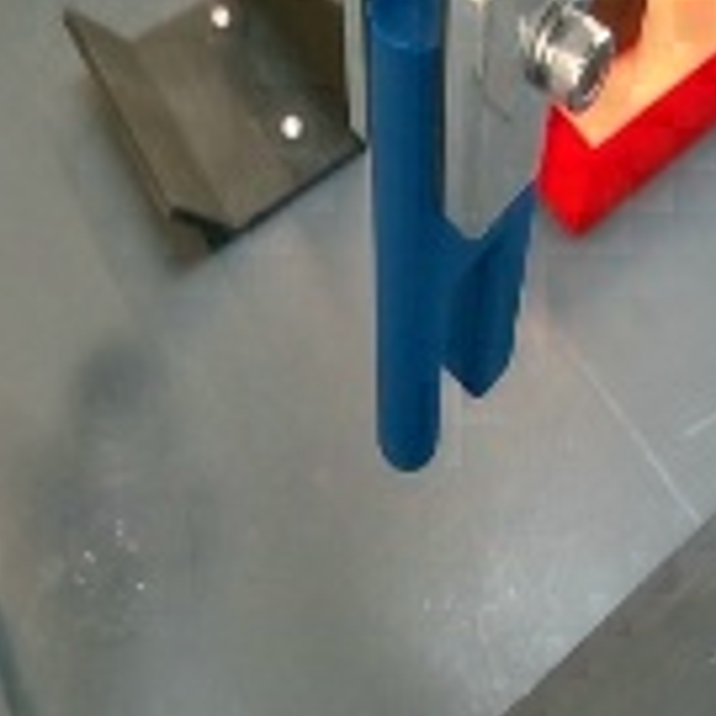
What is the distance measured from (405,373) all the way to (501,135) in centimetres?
5.7

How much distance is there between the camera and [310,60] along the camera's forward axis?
42.5 centimetres

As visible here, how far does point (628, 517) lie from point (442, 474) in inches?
3.03

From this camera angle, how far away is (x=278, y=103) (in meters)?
0.427

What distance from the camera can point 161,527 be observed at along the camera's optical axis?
1.126ft

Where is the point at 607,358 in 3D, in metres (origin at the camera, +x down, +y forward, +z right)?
(0.000, 0.366, 0.112)

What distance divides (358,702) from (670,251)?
8.45 inches

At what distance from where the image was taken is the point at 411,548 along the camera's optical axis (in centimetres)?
33.5

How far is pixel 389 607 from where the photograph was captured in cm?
32.6

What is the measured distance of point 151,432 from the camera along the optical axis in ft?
1.185

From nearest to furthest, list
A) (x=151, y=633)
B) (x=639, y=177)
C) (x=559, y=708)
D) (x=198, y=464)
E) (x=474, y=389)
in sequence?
(x=474, y=389) → (x=559, y=708) → (x=151, y=633) → (x=198, y=464) → (x=639, y=177)

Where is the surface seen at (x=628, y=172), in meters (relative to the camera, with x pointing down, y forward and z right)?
(-0.067, 0.387, 0.130)

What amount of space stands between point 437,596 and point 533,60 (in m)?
0.234

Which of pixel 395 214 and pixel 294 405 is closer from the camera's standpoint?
pixel 395 214

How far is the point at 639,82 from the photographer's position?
0.366 meters

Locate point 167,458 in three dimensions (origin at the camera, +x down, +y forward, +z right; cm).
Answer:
(3.1, 35.6, -8.0)

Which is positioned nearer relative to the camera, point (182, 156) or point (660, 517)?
point (660, 517)

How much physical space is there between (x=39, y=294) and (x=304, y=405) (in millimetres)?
134

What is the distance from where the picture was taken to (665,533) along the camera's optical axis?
0.333 metres

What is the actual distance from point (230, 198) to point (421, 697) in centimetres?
19.7

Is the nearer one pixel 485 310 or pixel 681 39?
pixel 485 310

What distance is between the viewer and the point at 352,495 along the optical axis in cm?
34.5

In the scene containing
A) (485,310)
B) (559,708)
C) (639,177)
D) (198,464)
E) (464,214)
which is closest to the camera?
(464,214)
